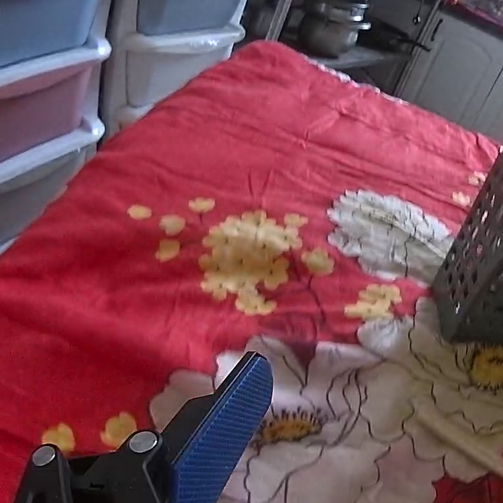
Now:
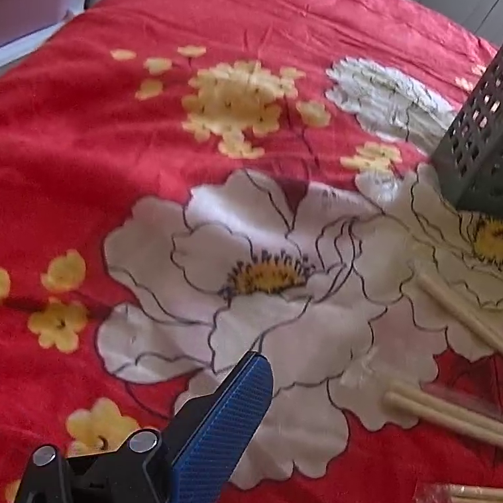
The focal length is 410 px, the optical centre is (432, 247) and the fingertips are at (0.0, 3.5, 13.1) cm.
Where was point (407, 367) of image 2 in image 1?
[409, 494]
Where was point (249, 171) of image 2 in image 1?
[264, 338]
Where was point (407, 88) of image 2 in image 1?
[405, 218]
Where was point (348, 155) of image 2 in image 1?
[351, 302]
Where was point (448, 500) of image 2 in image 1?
out of view
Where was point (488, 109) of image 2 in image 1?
[475, 249]
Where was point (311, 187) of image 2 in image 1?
[319, 348]
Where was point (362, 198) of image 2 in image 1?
[365, 351]
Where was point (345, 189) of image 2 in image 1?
[349, 343]
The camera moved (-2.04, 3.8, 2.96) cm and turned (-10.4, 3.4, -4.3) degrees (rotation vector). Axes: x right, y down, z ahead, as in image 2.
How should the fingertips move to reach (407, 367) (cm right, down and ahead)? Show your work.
In image 1: (409, 494)
Lens distortion: too large to triangulate
Estimated depth ≈ 16.6 cm
Right of the camera = (x - centre x) · depth / focal length = (407 - 432) · 16.6 / 410 = -1.0 cm
Down from the camera = (y - centre y) · depth / focal length = (367 - 247) · 16.6 / 410 = 4.9 cm
Offset = (right, down, depth) - fingertips = (-1.0, 4.9, 16.6) - (0.0, 3.5, 13.1) = (-1.0, 1.4, 3.5) cm
Between the fingers? no
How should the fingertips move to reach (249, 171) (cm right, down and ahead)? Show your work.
In image 1: (264, 338)
Lens distortion: too large to triangulate
Estimated depth ≈ 16.8 cm
Right of the camera ≈ -8.2 cm
Down from the camera ≈ -3.3 cm
Offset = (right, down, depth) - fingertips = (-8.2, -3.3, 16.8) - (0.0, 3.5, 13.1) = (-8.2, -6.8, 3.7) cm
Between the fingers? no
